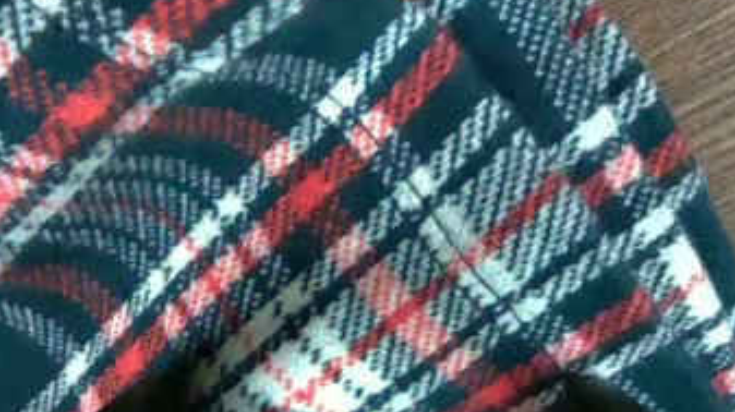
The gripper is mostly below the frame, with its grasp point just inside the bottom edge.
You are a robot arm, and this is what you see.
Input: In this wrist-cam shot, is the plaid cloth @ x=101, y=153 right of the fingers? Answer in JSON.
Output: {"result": false}
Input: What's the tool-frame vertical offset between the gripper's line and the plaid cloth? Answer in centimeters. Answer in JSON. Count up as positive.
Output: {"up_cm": 3.3}
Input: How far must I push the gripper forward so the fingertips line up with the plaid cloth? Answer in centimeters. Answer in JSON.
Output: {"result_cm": 1.0}
